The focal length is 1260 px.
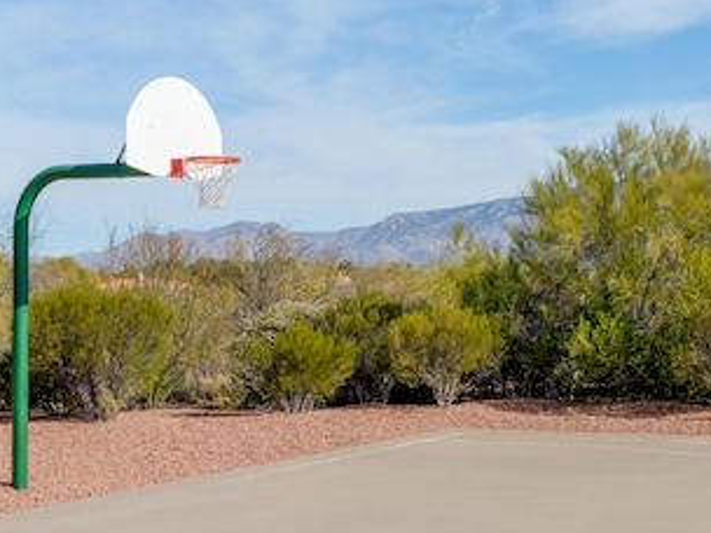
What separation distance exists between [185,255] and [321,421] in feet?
56.6

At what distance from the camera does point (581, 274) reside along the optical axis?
22.7 metres

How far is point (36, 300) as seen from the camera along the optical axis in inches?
767

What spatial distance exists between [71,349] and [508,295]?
8.15 metres

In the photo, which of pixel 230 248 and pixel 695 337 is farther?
pixel 230 248

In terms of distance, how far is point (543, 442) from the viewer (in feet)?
56.4

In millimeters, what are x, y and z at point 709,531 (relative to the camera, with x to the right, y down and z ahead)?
(2915, 2195, 10251)

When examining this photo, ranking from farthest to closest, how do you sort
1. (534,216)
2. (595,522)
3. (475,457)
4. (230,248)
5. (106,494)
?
1. (230,248)
2. (534,216)
3. (475,457)
4. (106,494)
5. (595,522)

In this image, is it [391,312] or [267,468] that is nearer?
[267,468]

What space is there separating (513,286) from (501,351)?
143cm

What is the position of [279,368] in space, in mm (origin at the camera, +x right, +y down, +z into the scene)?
(-1244, 1689, 21398)

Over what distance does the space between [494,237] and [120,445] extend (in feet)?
39.9

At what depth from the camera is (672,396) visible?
71.7 feet

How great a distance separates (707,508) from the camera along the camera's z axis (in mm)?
11405

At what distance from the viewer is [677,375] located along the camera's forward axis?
20783mm

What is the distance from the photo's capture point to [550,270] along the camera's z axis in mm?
23105

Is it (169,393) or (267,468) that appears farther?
(169,393)

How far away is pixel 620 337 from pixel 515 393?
3.17 metres

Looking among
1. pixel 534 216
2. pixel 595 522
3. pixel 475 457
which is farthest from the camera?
pixel 534 216

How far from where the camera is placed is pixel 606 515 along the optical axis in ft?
36.7

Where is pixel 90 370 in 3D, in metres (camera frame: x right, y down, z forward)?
(-3.95, 1.55, 19.63)

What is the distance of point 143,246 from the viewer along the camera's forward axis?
117 feet

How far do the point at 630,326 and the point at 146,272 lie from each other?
1632 centimetres
